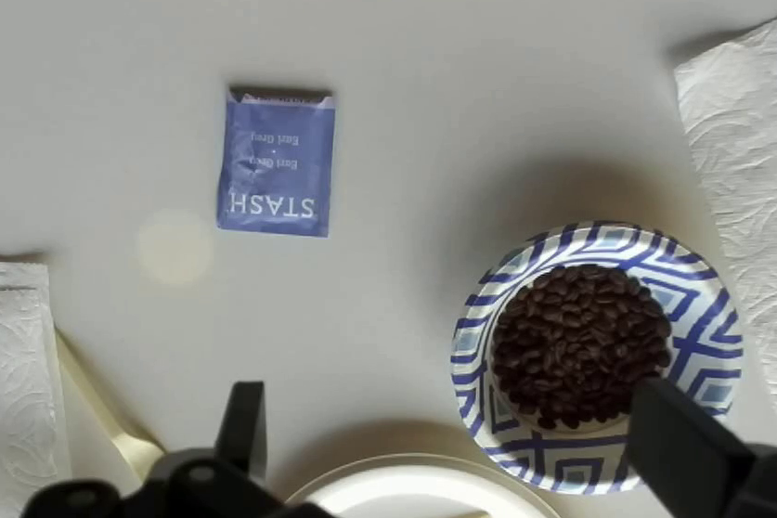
<question>Would you mind estimating how wide the blue tea packet is?
Options: 6 cm | 51 cm | 13 cm | 25 cm</question>
<answer>6 cm</answer>
<question>How far off is the blue tea packet from whoever took this picture?
Options: 10 cm | 20 cm | 39 cm</question>
<answer>39 cm</answer>
